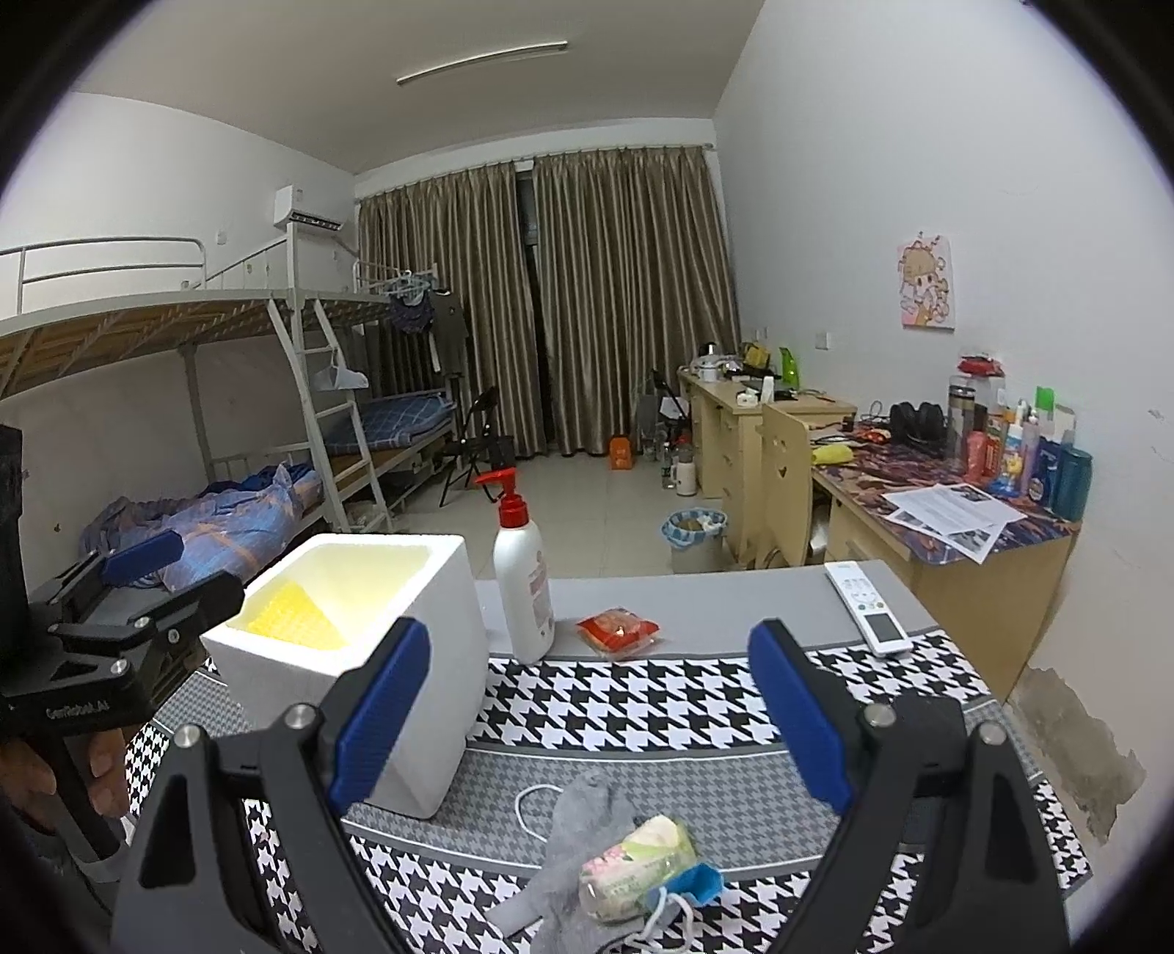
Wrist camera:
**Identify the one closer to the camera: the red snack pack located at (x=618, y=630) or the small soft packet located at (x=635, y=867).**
the small soft packet

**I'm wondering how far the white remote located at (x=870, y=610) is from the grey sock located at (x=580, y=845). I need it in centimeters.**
39.2 centimeters

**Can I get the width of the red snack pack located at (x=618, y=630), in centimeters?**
6.8 centimeters

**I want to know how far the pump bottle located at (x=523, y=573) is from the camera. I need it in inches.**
16.2 inches

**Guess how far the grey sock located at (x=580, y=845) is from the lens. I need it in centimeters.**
22.7 centimeters

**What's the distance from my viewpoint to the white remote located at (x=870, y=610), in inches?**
16.8 inches

